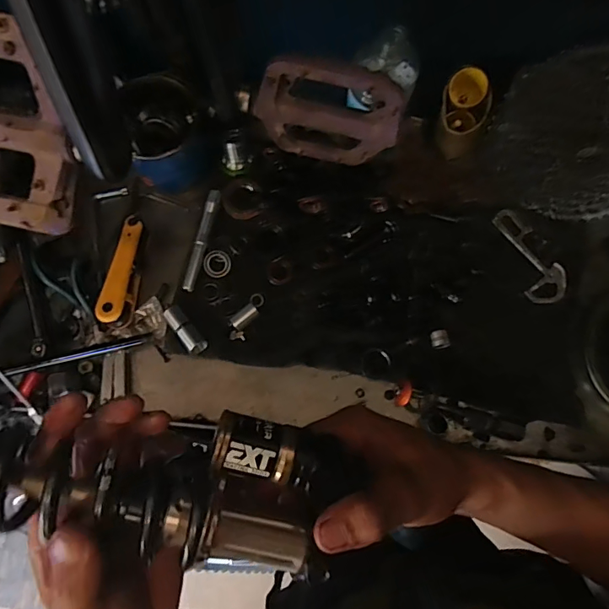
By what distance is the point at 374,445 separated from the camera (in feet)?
0.97

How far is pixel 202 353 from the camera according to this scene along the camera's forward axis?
538mm

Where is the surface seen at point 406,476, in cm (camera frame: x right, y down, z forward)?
(5.9, 9.8, 27.0)

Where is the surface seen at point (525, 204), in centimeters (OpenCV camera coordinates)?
(27.4, -12.4, 58.6)

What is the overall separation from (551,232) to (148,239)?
0.50 meters

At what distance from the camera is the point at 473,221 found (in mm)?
580

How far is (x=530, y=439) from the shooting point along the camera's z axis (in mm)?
517

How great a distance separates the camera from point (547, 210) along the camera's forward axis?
582 millimetres

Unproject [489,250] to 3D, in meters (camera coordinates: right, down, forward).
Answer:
(0.225, -0.065, 0.573)

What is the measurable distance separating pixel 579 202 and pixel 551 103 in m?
0.13

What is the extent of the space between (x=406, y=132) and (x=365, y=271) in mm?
203

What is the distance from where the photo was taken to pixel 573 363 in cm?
53.7

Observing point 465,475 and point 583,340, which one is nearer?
point 465,475

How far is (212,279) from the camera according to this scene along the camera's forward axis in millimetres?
562

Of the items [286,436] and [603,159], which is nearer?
[286,436]

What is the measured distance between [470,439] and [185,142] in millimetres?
456

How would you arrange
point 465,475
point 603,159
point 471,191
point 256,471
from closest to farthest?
point 256,471 → point 465,475 → point 603,159 → point 471,191

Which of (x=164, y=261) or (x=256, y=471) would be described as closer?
(x=256, y=471)

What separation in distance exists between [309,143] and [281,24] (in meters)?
0.20

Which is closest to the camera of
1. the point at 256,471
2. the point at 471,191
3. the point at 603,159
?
the point at 256,471

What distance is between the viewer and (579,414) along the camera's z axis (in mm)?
528

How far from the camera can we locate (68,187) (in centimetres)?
25.9

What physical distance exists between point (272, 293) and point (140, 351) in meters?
0.17
